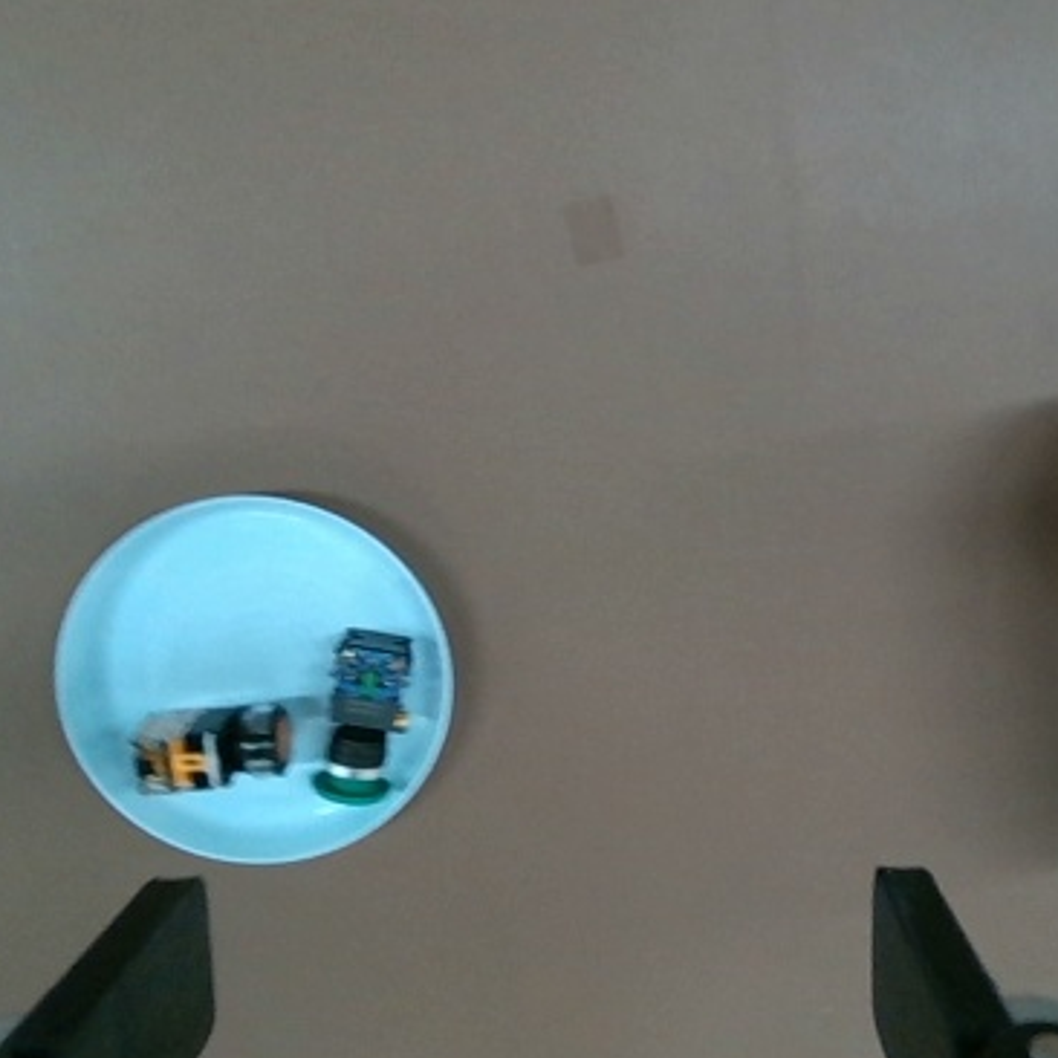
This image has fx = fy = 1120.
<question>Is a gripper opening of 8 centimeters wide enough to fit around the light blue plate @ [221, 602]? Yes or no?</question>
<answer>no</answer>
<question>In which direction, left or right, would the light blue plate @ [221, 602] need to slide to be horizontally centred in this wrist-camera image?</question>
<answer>right</answer>
